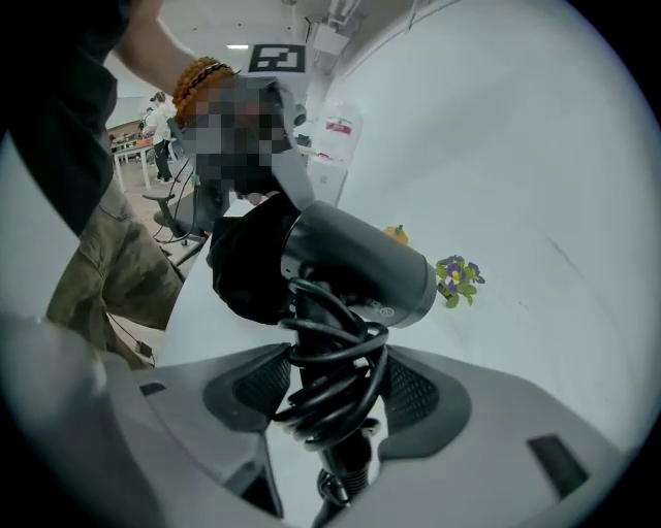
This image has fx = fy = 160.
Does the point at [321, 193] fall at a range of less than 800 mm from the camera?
no
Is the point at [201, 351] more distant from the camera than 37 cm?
no
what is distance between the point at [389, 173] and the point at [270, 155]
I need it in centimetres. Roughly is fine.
About 75 cm.
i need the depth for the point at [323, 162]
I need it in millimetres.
Around 1102 mm.
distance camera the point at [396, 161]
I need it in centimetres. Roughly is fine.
It's 62 cm away.
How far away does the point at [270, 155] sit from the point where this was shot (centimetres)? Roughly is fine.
Around 11 cm.
